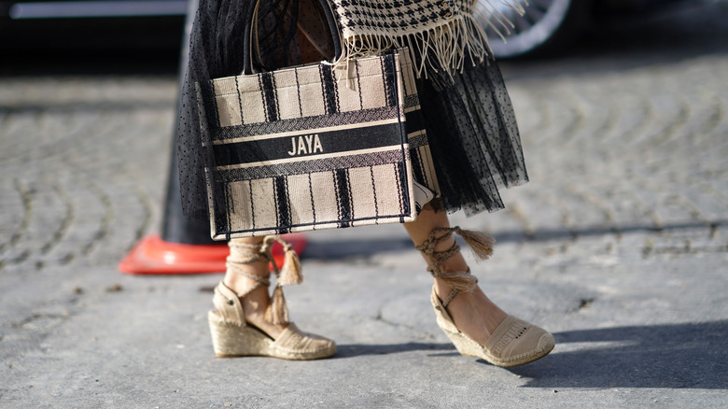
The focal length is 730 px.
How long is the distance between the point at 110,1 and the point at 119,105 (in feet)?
2.73

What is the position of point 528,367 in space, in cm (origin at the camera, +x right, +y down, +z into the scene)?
(46, 46, 207)

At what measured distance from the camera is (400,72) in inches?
66.6

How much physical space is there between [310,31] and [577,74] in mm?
4473

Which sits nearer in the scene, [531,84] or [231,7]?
[231,7]

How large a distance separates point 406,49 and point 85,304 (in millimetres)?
1657

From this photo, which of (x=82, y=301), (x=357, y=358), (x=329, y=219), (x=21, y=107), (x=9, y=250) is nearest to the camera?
(x=329, y=219)

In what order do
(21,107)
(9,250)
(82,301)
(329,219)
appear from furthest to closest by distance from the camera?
1. (21,107)
2. (9,250)
3. (82,301)
4. (329,219)

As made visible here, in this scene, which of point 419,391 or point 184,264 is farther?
point 184,264

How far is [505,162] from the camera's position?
6.68 ft

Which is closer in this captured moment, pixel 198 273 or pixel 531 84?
pixel 198 273

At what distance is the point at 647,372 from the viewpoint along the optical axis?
1.98m

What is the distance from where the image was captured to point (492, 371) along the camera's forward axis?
6.72 feet

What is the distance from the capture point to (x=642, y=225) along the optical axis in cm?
328

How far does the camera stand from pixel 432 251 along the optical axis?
77.9 inches

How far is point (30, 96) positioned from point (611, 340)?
17.3ft

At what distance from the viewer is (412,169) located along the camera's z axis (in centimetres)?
179

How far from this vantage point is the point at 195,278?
118 inches

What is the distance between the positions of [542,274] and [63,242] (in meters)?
2.16

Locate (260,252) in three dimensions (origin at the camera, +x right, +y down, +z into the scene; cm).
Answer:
(-30, 14, 212)

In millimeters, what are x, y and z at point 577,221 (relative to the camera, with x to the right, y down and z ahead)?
(992, 80, 3418)

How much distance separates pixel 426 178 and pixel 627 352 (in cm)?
82

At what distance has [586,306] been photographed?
2.51 meters
